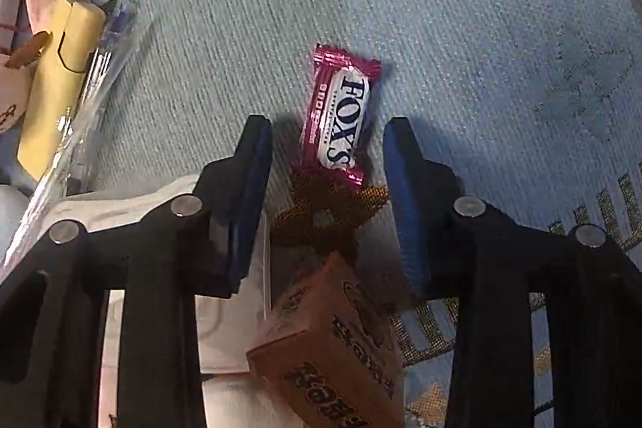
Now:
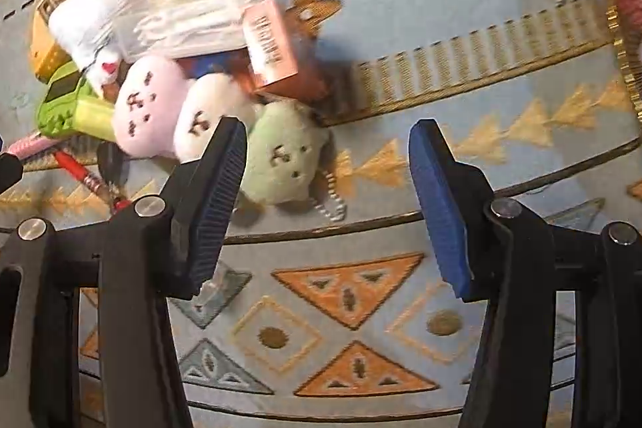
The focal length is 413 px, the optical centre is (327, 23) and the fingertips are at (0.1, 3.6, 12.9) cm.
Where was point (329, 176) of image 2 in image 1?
[414, 413]
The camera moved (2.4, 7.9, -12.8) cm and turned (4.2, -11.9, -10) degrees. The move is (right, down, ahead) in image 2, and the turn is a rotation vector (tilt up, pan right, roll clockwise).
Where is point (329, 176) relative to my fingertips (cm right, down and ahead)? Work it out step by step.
In image 1: (414, 413)
Lens distortion: too large to triangulate
Estimated depth ≈ 21.0 cm
Right of the camera ≈ 0.1 cm
Down from the camera ≈ 8.2 cm
Offset = (right, down, depth) − fingertips = (0.1, 8.2, 21.0) − (0.1, 3.6, 12.9) = (0.0, 4.6, 8.1) cm
Would the fingertips close on that exact spot? no
